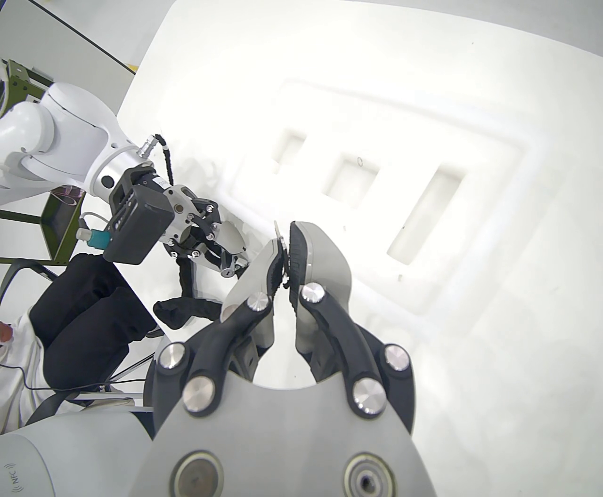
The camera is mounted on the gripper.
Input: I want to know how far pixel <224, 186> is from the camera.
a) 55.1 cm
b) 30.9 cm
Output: b
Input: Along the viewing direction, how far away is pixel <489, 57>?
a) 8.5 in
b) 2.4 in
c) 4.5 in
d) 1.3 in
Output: a
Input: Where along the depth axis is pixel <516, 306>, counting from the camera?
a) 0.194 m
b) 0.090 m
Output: a
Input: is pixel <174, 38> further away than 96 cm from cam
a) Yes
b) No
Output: b
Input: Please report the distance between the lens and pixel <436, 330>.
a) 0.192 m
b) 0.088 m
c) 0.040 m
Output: a
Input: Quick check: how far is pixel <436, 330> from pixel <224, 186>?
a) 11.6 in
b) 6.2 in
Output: a
